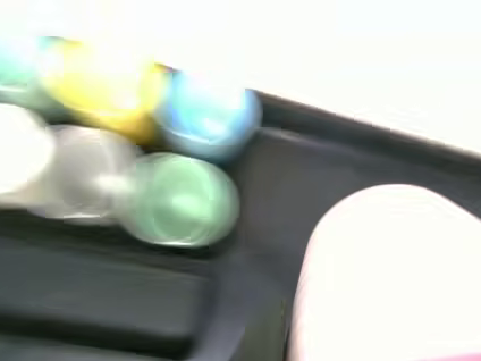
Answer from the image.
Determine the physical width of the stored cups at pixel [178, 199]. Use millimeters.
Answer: The stored cups at pixel [178, 199]: about 80 mm.
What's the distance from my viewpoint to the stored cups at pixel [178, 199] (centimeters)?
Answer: Maybe 32.1 cm.
